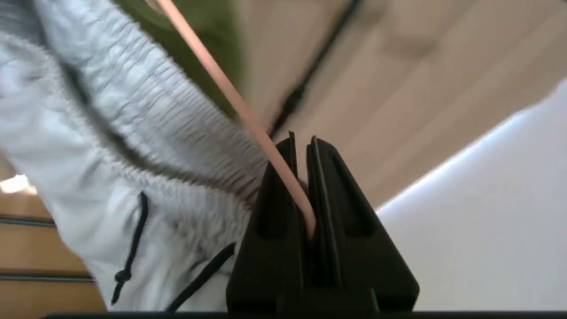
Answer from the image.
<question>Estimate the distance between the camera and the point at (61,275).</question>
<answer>around 82.8 cm</answer>
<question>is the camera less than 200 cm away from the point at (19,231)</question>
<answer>yes</answer>
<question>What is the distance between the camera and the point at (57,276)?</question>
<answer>around 82.2 cm</answer>
